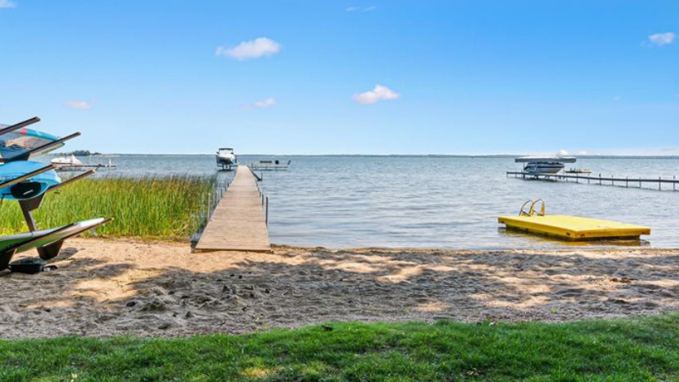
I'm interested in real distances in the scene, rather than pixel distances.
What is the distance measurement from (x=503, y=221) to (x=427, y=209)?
5.70 meters

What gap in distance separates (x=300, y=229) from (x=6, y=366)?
12.4m

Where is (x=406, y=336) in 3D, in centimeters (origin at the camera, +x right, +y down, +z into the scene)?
(45, 102, 438)

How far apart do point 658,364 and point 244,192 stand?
1947cm

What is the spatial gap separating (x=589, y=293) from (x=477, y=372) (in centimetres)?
374

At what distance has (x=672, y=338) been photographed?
4.64 m

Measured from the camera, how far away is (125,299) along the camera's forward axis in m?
6.06

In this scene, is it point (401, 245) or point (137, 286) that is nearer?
point (137, 286)

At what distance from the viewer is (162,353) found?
390 cm

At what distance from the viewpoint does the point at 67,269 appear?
24.8 feet

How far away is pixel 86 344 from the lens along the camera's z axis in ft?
13.5

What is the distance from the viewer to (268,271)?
26.6 ft

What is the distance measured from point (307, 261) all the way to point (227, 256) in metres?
1.22

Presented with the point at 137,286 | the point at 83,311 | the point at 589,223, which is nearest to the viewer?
the point at 83,311

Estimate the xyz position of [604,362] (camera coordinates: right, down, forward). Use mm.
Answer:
(1635, 1065, 4072)

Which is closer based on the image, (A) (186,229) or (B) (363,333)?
(B) (363,333)

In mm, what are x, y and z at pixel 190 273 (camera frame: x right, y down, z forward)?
(-1912, 1048, 7544)

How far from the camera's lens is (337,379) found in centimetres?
359

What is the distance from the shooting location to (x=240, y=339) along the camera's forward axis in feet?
14.1

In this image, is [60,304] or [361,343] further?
[60,304]

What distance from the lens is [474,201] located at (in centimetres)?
2897

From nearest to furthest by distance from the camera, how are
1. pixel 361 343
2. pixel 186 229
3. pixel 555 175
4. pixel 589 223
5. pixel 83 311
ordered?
1. pixel 361 343
2. pixel 83 311
3. pixel 186 229
4. pixel 589 223
5. pixel 555 175

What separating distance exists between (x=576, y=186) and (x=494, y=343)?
45830mm
